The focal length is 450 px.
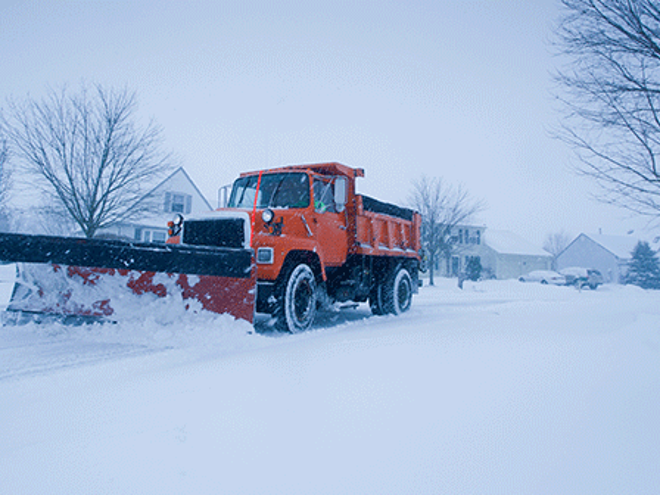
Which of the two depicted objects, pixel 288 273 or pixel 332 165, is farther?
pixel 332 165

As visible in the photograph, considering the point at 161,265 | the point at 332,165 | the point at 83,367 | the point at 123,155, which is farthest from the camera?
the point at 123,155

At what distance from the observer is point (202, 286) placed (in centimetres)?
526

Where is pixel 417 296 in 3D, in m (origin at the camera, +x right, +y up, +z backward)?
(2.88, -1.63, -15.28)

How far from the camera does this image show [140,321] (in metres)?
5.01

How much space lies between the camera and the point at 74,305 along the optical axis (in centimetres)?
516

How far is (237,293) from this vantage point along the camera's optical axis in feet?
17.2

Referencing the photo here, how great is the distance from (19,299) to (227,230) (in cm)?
268

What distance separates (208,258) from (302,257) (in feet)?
5.56

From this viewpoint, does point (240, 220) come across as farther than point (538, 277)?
No

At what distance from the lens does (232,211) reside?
20.8ft

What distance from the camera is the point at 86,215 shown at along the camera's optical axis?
1407cm

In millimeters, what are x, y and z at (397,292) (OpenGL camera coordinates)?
(1363, -924, -9448)

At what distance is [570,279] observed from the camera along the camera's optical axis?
34.4 metres

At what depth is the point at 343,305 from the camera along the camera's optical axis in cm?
782

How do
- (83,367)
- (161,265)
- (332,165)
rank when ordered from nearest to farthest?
(83,367) < (161,265) < (332,165)

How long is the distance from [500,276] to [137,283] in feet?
146

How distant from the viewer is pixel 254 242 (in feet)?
18.5

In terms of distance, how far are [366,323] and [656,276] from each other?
3969cm

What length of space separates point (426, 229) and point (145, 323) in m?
21.1

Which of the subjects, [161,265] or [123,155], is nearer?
[161,265]

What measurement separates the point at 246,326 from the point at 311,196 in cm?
250

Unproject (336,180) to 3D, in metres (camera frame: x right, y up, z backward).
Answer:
(0.09, 1.04, -7.05)
